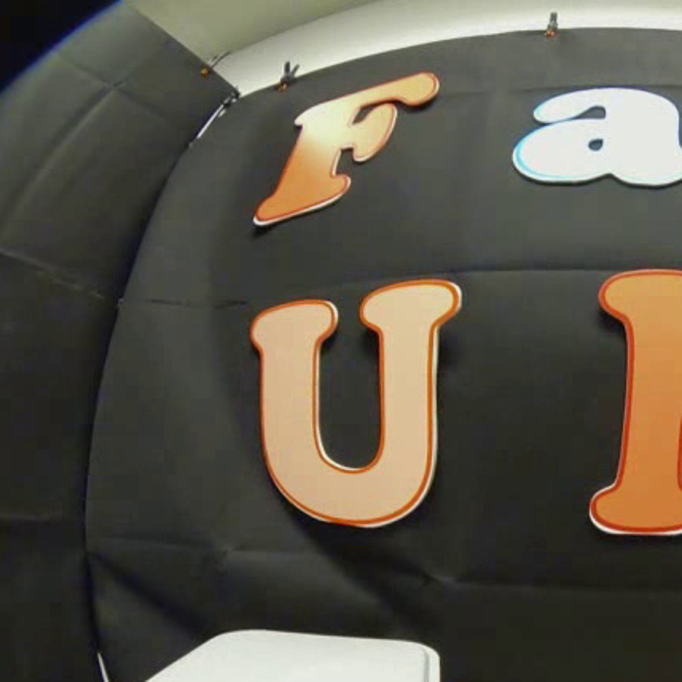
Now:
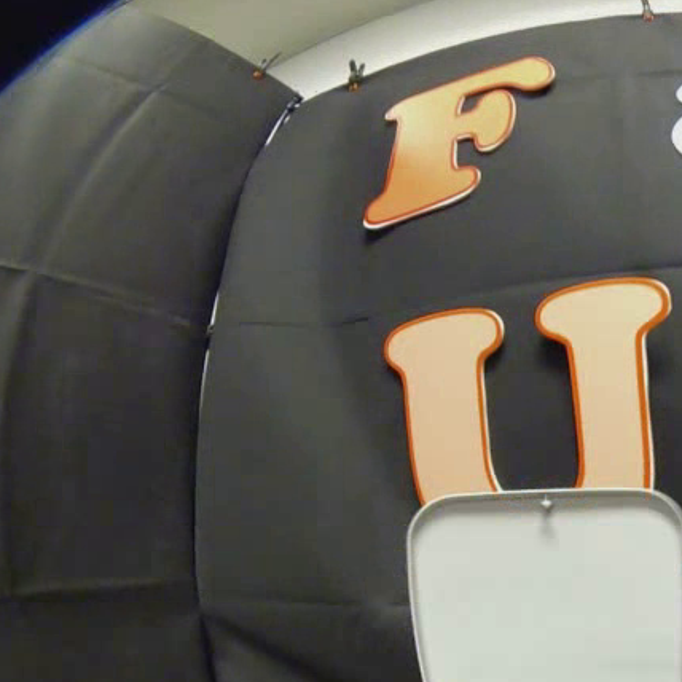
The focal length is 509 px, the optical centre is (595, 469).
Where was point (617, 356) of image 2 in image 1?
[415, 346]
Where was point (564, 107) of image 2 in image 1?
[436, 121]
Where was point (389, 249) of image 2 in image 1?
[270, 243]
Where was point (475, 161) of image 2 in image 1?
[349, 170]
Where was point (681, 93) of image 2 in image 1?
[538, 110]
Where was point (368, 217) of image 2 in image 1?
[258, 214]
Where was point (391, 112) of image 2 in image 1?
[300, 117]
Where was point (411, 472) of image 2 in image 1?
[261, 436]
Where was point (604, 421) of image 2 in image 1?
[401, 402]
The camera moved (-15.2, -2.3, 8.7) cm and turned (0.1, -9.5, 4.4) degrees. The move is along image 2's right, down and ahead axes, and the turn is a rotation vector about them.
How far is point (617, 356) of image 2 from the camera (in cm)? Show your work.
Match in image 1: (415, 346)
Lens distortion: too large to triangulate
Estimated depth ≈ 51.9 cm
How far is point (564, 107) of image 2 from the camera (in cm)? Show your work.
Match in image 1: (436, 121)
Lens distortion: too large to triangulate
Estimated depth ≈ 55.2 cm
